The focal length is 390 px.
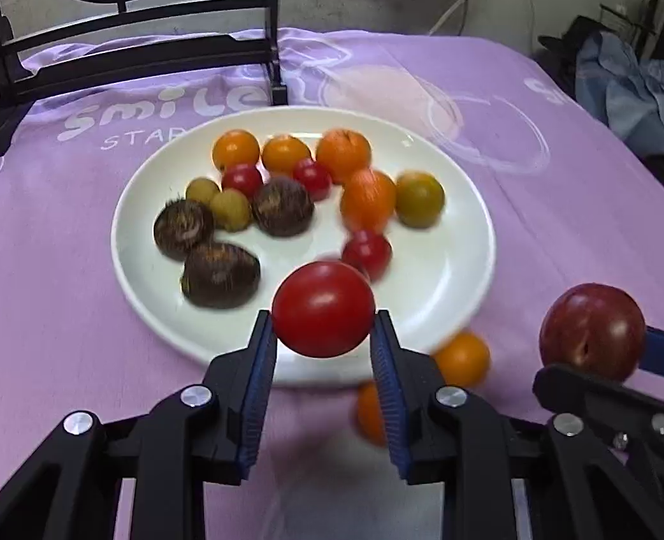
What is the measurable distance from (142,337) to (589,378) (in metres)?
0.225

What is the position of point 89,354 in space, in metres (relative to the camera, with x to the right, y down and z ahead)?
(-0.145, 0.055, 0.201)

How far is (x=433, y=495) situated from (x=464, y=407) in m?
0.134

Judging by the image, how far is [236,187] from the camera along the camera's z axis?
26.9 centimetres

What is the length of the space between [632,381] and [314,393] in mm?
226

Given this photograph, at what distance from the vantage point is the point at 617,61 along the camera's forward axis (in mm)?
809

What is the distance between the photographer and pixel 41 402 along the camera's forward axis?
17.6cm

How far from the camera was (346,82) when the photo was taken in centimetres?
41.3

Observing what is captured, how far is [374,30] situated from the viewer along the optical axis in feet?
3.248

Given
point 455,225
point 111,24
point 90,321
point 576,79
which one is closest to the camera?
point 90,321

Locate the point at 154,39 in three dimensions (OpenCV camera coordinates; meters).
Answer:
(-0.257, -0.325, 0.451)

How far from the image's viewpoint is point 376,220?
0.256m

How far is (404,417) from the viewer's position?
0.081m

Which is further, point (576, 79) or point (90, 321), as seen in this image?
point (576, 79)

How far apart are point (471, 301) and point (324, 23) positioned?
3.352ft

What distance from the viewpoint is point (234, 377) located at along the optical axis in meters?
0.093

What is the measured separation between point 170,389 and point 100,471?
0.475ft

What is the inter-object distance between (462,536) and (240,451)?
46 millimetres

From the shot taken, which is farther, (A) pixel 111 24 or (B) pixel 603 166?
(B) pixel 603 166

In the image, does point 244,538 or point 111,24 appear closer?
point 244,538

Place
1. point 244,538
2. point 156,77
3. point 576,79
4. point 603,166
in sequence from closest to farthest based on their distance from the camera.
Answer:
point 244,538 → point 603,166 → point 156,77 → point 576,79

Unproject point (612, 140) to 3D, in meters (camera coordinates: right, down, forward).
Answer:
(0.390, -0.165, 0.417)

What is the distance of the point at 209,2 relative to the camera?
333mm
